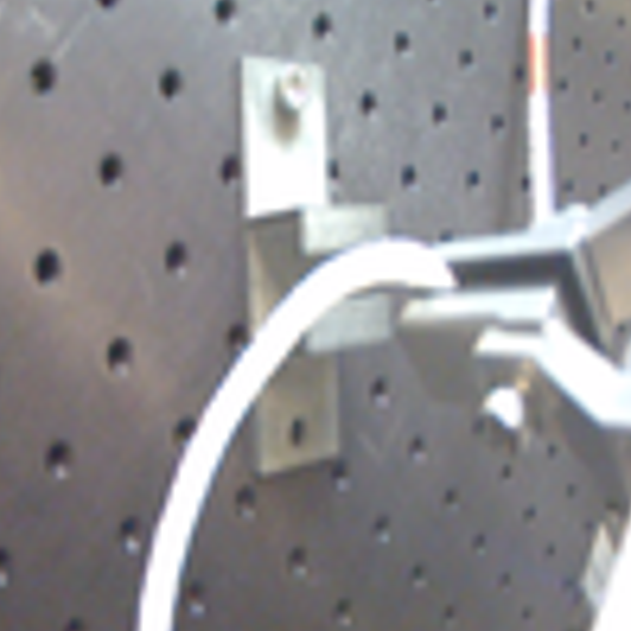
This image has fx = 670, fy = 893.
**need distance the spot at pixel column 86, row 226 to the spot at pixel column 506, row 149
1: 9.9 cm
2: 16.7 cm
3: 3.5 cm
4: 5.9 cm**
2

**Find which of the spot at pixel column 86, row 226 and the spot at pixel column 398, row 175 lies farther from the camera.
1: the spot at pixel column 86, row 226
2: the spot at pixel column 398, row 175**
2

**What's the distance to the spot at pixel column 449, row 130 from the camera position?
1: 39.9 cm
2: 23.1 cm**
2

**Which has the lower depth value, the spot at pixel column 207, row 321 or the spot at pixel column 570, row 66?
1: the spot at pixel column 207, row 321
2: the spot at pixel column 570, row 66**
1

